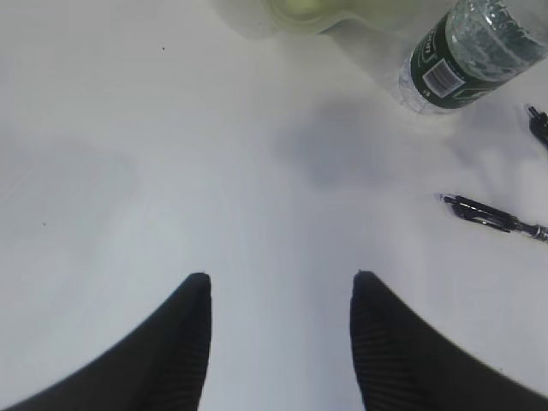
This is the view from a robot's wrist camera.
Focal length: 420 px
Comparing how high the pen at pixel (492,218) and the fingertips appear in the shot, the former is higher.
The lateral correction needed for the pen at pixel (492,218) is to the right.
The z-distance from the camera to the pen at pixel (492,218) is 331 mm.
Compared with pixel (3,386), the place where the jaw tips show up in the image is higher.
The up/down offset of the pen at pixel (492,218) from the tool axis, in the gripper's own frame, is 66 mm down.
